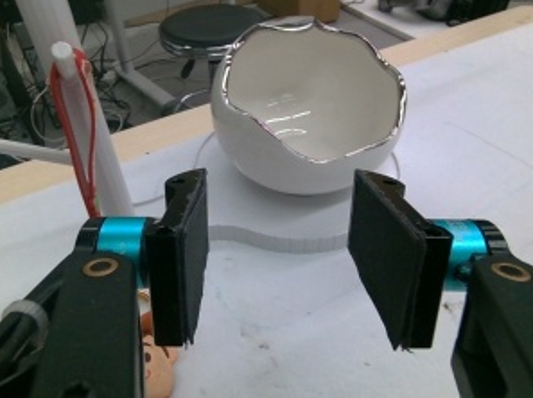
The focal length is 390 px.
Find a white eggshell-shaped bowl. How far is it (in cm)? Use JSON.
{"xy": [309, 92], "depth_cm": 32.5}
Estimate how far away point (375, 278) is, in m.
0.090
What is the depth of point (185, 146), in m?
0.359
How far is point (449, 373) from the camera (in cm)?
20.6
